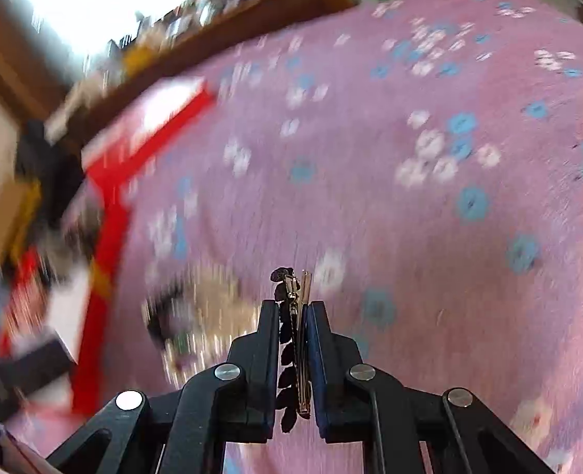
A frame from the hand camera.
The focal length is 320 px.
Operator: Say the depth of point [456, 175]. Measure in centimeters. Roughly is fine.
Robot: Depth: 19cm.
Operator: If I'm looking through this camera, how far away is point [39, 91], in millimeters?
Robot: Depth: 944mm.
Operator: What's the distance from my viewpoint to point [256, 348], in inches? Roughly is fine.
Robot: About 3in from the camera.
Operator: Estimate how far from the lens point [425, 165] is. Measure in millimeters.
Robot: Point [425, 165] sits about 207mm away.
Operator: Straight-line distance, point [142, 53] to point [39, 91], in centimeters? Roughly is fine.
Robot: approx 72cm
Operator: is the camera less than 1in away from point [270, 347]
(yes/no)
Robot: no
